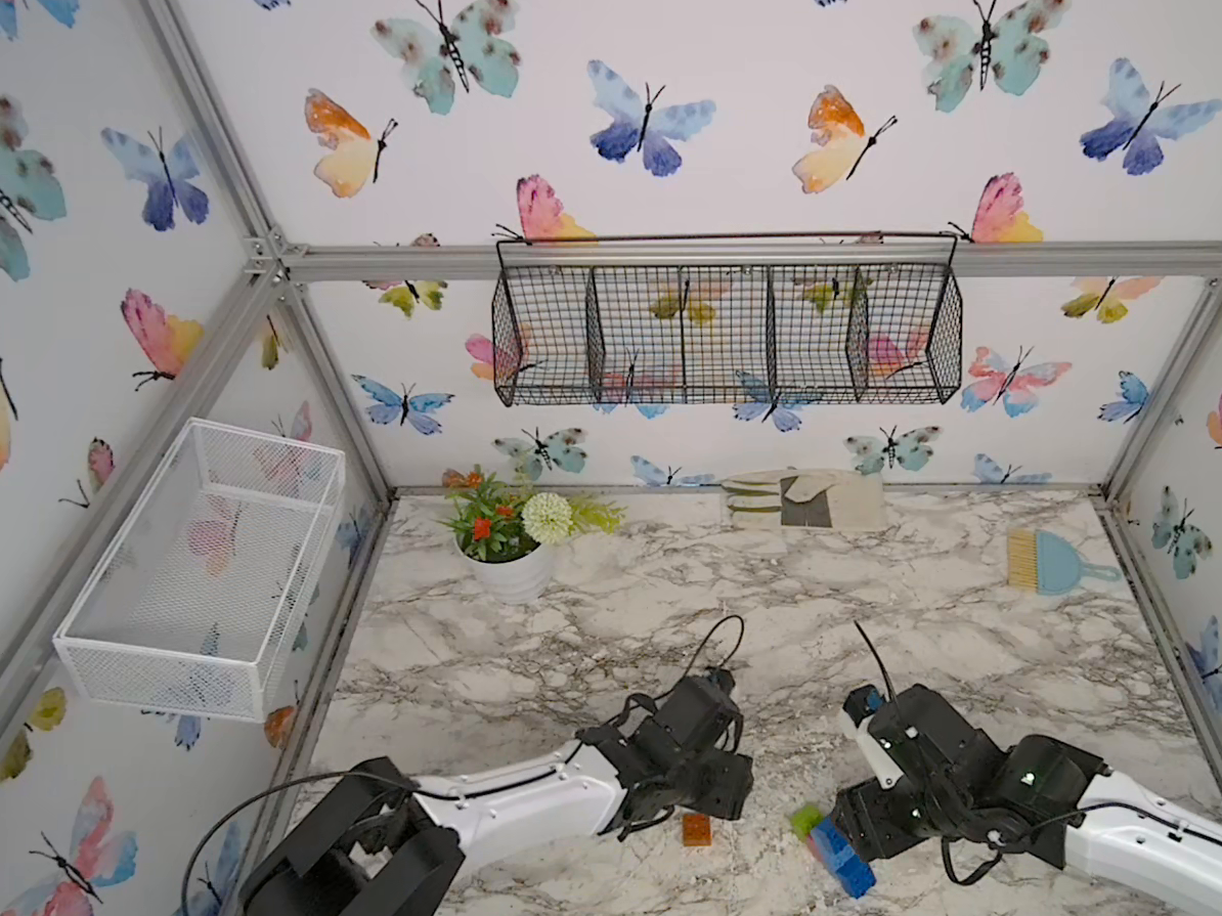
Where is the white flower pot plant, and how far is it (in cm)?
(505, 532), 98.7 cm
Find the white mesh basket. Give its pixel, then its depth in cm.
(218, 556), 89.4 cm
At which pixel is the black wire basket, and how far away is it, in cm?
(600, 317), 99.4 cm
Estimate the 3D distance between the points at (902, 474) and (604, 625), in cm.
55.0
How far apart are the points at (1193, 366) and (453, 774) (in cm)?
111.5
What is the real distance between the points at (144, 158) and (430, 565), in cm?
57.7
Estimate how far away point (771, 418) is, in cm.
117.9
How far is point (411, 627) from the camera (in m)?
1.069
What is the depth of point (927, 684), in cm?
101.1
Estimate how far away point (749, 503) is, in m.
1.211
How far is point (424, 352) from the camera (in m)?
1.066
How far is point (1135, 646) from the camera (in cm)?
105.1
